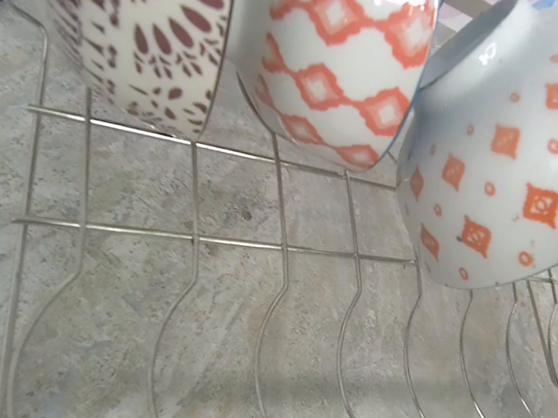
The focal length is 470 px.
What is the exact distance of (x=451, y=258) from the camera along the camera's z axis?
0.15 m

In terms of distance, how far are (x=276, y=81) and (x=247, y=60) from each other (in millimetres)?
11

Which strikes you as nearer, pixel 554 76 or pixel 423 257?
pixel 554 76

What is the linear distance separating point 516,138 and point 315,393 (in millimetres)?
144

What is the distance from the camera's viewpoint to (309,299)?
0.24 meters

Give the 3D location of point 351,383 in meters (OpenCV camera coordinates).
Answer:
(0.037, 0.083, 0.228)

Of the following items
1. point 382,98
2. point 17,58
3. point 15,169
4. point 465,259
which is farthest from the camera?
point 17,58

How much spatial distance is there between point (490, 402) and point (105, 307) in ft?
0.71

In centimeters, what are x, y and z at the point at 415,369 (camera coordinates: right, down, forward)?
(7.6, 8.5, 24.7)

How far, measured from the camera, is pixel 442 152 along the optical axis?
5.94 inches

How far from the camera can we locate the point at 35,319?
0.611 feet

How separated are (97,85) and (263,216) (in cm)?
11.8

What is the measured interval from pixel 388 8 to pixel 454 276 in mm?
85

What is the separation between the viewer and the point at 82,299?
0.20m

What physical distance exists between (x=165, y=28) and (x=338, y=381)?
0.539 ft

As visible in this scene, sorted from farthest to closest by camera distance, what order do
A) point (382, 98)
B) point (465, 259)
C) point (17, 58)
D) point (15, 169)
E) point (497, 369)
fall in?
point (497, 369)
point (17, 58)
point (15, 169)
point (465, 259)
point (382, 98)

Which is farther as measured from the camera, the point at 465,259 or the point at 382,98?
the point at 465,259

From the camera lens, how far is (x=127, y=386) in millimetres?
190

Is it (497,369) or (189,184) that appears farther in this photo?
(497,369)

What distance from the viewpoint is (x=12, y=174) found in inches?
8.30

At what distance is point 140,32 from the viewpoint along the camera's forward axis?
0.422 ft

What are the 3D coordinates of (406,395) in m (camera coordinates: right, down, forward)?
(0.069, 0.094, 0.238)

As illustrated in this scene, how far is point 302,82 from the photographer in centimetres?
13.3
